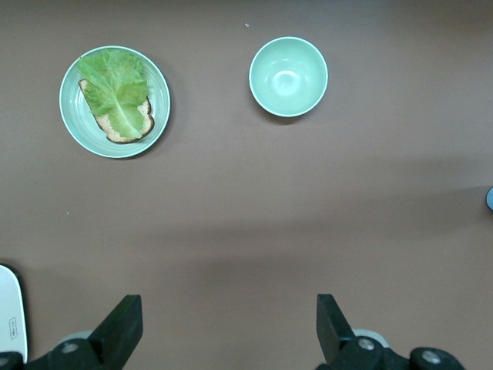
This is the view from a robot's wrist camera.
the pale green bowl at (x=288, y=77) camera distance - 54.9 cm
the pale green bowl at (x=288, y=77) real width - 13.5 cm
